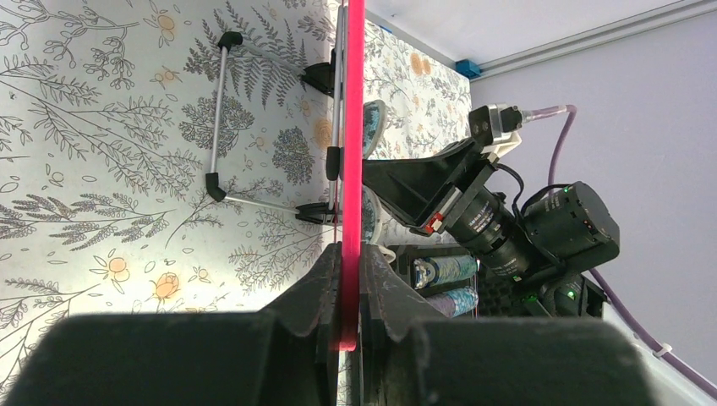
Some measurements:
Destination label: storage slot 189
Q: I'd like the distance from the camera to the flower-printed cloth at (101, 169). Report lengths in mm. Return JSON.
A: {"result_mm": 246}
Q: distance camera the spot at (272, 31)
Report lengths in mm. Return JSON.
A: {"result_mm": 378}
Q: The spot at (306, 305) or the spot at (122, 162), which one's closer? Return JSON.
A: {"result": "spot at (306, 305)"}
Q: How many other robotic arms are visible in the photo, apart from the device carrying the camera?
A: One robotic arm.
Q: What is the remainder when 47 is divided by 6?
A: The remainder is 5.
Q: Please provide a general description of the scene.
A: The photo shows a pale surface printed with plants and flowers, on which a thin metal frame with black joints is visible. A long pink strip runs down the middle of the view, and a black robotic device with a purple cable is on the right. A dark container holding patterned rolls and a plain pale wall are also visible.
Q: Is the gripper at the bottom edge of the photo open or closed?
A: The gripper appears to be closed.
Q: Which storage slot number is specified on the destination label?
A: The destination label specifies storage slot 189.
